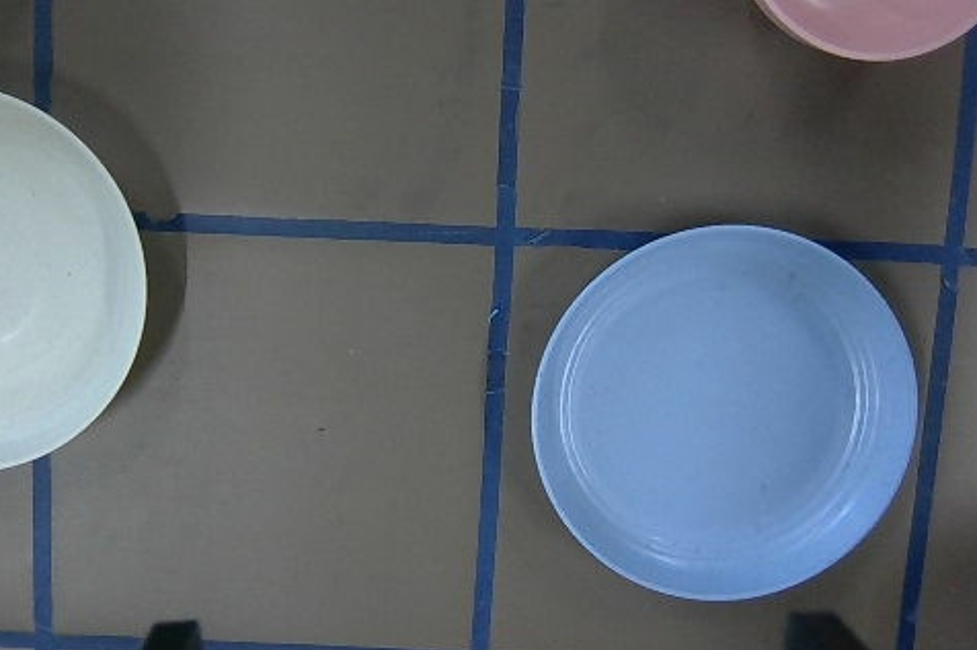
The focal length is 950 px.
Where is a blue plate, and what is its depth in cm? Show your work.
Position in the image: (725, 407)
Edges: (588, 549), (861, 276)
Apparent size = sqrt((861 - 588)**2 + (549 - 276)**2) = 386 px
True size ~ 20.1 cm
Depth = focal length * true size / apparent size = 950 * 20.1 / 386 = 49.5 cm
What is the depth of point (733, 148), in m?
0.504
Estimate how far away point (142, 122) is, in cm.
50.4
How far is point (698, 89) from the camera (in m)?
0.500
